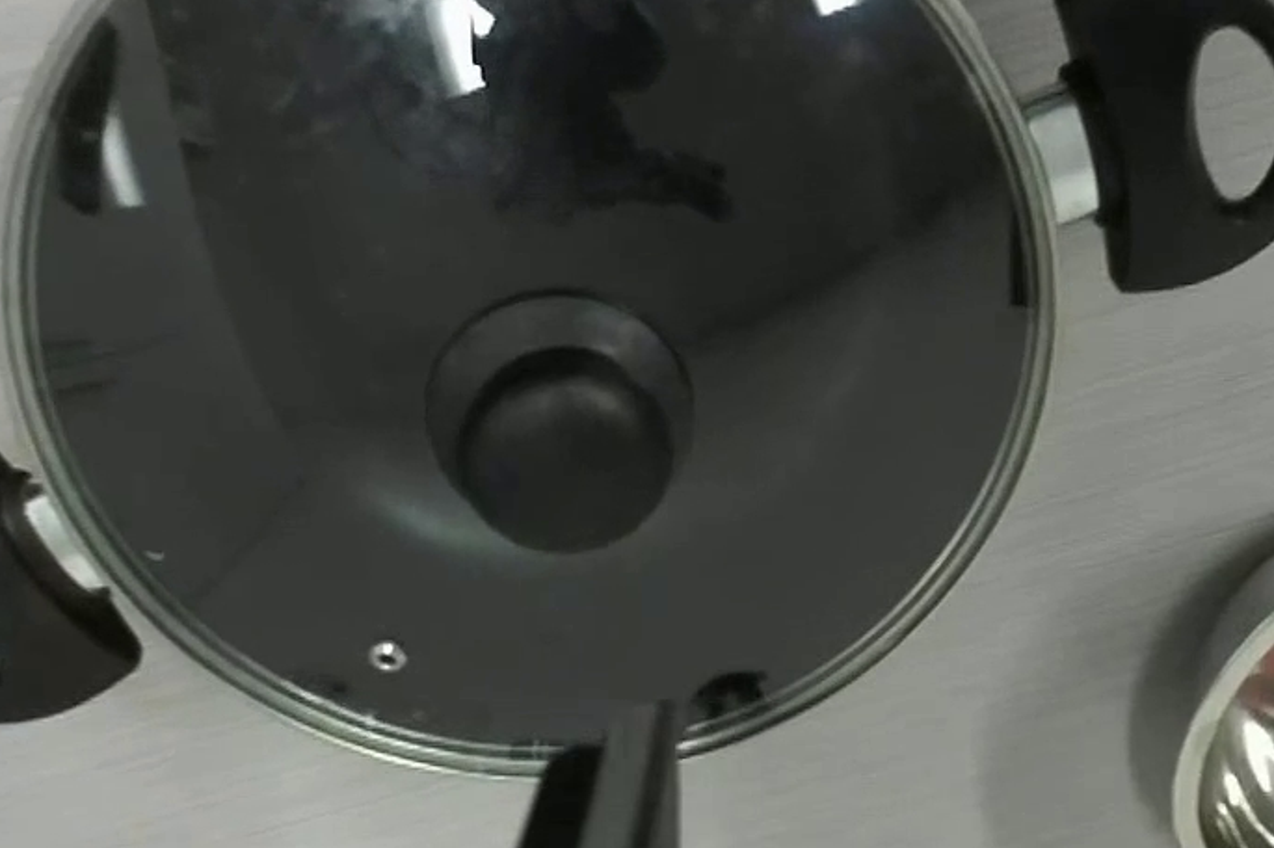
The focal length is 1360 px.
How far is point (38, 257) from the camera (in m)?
0.312
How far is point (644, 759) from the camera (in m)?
0.140
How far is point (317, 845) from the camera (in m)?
0.541
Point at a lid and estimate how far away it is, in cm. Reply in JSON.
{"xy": [806, 486], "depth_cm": 36.7}
